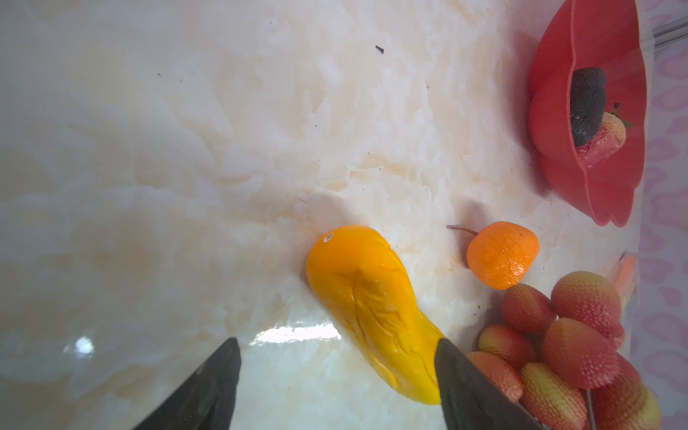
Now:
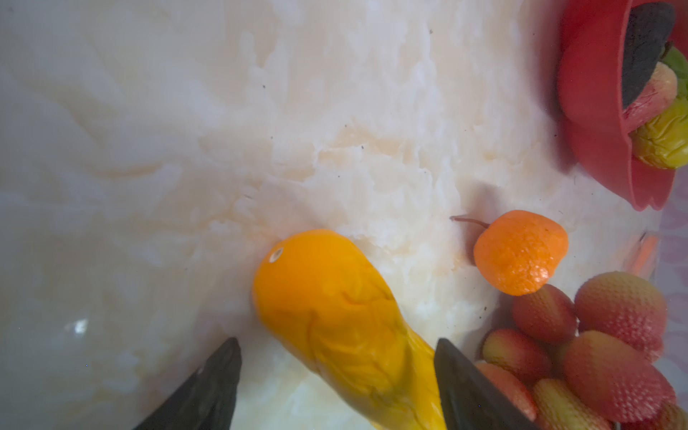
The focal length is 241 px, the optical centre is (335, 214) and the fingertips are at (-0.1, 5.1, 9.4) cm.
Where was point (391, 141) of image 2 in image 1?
[400, 164]
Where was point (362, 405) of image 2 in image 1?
[386, 349]
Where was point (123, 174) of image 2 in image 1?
[229, 181]
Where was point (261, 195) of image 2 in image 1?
[311, 200]
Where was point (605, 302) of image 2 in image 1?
[572, 294]
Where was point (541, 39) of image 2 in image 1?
[513, 90]
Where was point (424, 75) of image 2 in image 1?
[423, 117]
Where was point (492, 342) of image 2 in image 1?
[486, 335]
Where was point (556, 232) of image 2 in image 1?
[528, 236]
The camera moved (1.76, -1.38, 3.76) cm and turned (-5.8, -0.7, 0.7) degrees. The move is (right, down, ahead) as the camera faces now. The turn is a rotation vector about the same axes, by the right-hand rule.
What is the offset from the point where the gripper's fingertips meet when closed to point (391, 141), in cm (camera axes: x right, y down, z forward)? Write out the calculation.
In image 1: (400, 164)
Lens distortion: small
Without the rotation = (400, 164) rotated by (5.8, 0.7, -0.7) degrees = (404, 137)
Disparity in x = 404 - 391 = 13 px
Pixels from centre = 404 - 335 = 69 px
Depth = (focal length * move right - pixels from centre * move ahead) / disparity = (241 * 1.76 - 69 * 3.76) / 13 = (424.16 - 259.44) / 13 = 164.72 / 13 = 12.7 cm
Right of the camera ~ 3.0 cm
Down from the camera ~ -3.6 cm
From the fingertips = (right, down, depth) - fingertips = (3.0, -3.6, 12.7) - (-0.1, 5.1, 9.4) = (3.1, -8.7, 3.3) cm
Between the fingers? no
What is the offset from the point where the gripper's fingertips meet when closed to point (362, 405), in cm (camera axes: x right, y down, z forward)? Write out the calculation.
In image 1: (386, 349)
Lens distortion: small
Without the rotation = (386, 349) rotated by (5.8, 0.7, -0.7) degrees = (388, 318)
Disparity in y = 318 - 405 = -87 px
Pixels from centre = 318 - 214 = 104 px
Depth = (focal length * move down - pixels from centre * move ahead) / disparity = (241 * (-1.38) - 104 * 3.76) / (-87) = (-332.58 - 391.04) / (-87) = -723.62 / (-87) = 8.3 cm
Right of the camera ~ 0.9 cm
Down from the camera ~ 6.2 cm
From the fingertips = (right, down, depth) - fingertips = (0.9, 6.2, 8.3) - (-0.1, 5.1, 9.4) = (1.0, 1.1, -1.1) cm
Between the fingers? yes
